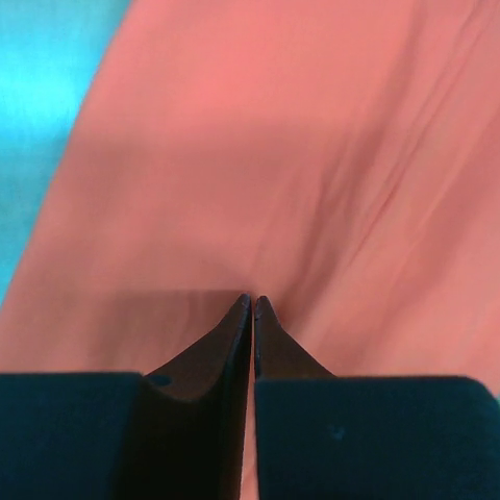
Q1. Approach-axis distance from fingertips to the orange cloth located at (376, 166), please. Report lengths in metres. Digits only.
A1. 0.039

Q2. Side offset from my fingertips to the orange cloth, in metres? Digits only. Count right as positive.
A2. +0.046

